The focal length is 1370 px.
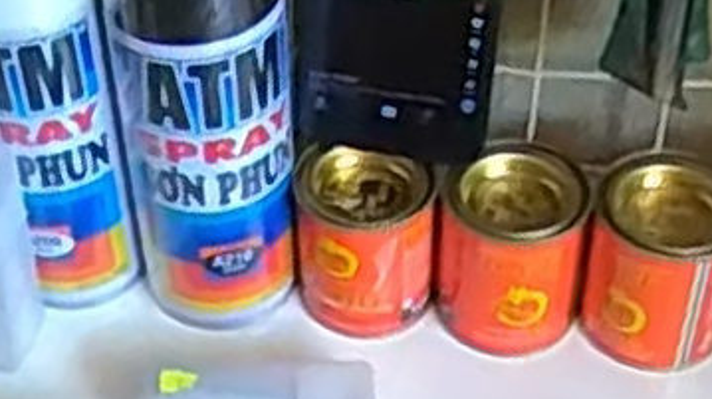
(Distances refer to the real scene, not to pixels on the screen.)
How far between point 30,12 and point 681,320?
0.880 feet

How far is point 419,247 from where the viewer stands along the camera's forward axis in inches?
21.63

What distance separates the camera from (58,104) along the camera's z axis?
0.506 metres

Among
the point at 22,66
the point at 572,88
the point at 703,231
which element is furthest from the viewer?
the point at 572,88

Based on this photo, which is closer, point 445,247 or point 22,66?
point 22,66

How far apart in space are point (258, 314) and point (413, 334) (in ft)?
0.219

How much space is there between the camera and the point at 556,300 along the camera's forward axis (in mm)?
557

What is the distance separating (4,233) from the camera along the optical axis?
0.518m

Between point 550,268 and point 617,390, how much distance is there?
0.193 ft

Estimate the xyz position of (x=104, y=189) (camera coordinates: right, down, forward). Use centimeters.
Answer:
(-10.2, -0.4, 54.7)

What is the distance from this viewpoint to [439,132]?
537 mm

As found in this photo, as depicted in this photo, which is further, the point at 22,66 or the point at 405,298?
the point at 405,298

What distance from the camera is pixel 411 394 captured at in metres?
0.550

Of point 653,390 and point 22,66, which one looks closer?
point 22,66

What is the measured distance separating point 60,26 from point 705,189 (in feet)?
0.820

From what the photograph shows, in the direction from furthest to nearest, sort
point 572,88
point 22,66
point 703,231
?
point 572,88
point 703,231
point 22,66

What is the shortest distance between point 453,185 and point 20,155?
0.553 ft

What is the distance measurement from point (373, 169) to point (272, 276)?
6.2 cm

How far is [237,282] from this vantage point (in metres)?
0.559

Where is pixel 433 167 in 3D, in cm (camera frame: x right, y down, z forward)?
(3.0, -1.2, 54.6)

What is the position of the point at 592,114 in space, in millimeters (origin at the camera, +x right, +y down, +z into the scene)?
(100, -37, 606)

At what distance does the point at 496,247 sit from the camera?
0.539 metres

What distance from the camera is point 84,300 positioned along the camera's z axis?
58.1 centimetres
